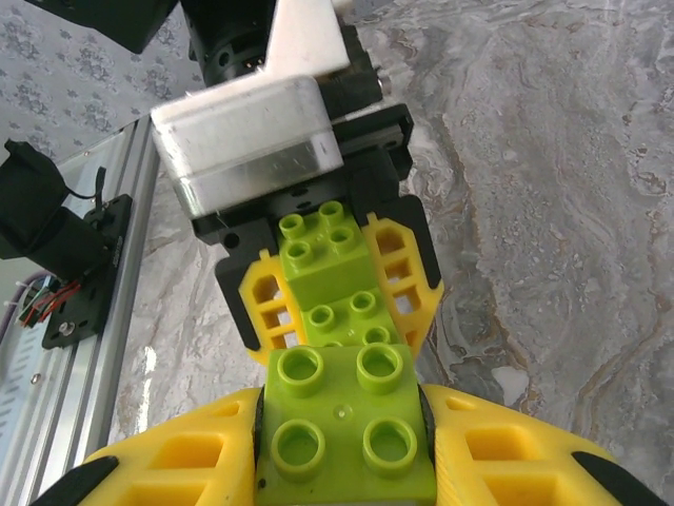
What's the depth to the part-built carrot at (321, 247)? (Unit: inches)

6.0in.

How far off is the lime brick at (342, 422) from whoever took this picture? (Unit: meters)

It's about 0.078m away.

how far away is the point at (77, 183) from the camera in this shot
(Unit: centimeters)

The depth is 61.2cm.

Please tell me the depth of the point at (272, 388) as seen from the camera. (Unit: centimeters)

8.5cm, roughly.

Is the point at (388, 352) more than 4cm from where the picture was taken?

yes

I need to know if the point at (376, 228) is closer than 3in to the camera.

no

